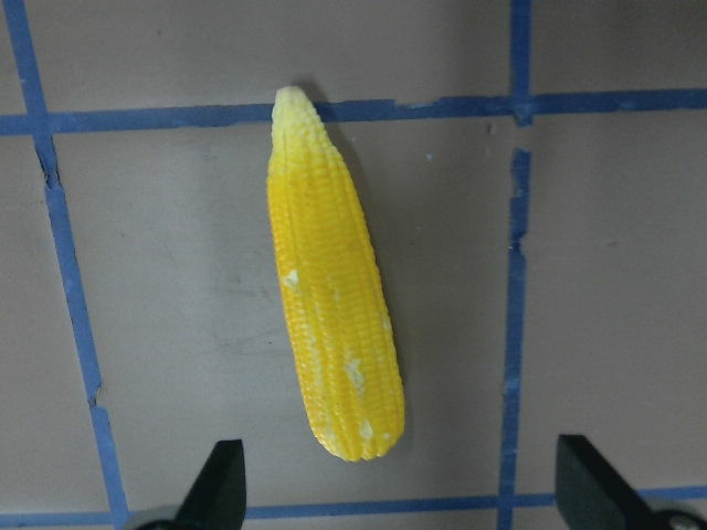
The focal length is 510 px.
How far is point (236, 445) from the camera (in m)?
0.139
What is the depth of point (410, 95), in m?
0.231
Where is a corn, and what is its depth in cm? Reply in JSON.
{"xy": [337, 319], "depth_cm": 24.5}
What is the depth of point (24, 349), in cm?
26.3
